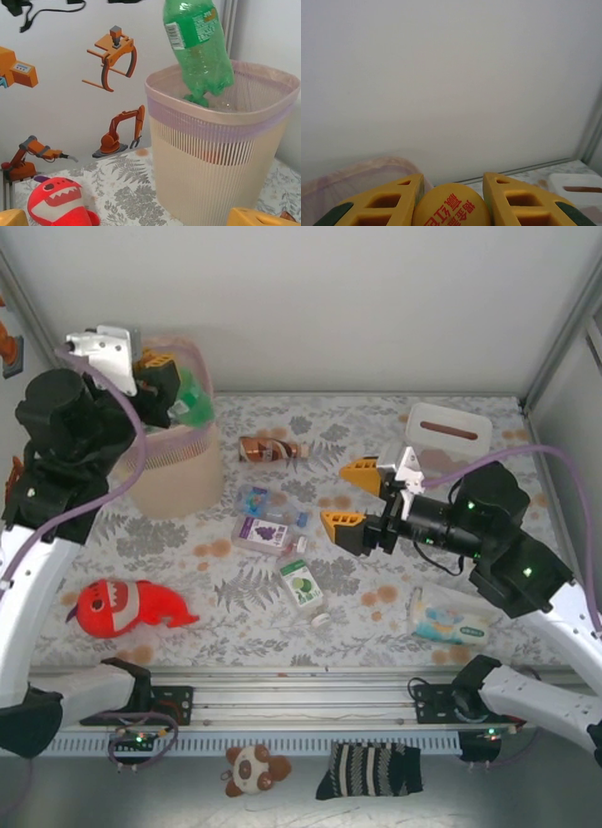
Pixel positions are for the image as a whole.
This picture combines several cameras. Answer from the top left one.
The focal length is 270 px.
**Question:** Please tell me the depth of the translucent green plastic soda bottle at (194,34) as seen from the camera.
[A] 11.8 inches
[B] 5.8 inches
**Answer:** [A] 11.8 inches

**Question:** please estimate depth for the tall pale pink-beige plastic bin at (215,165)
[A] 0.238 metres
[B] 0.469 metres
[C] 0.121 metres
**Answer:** [B] 0.469 metres

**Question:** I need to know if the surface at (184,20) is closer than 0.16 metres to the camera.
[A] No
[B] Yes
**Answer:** [A] No

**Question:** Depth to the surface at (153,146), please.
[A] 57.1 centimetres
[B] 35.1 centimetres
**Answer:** [A] 57.1 centimetres

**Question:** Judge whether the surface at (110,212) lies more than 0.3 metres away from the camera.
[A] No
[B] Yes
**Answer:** [B] Yes

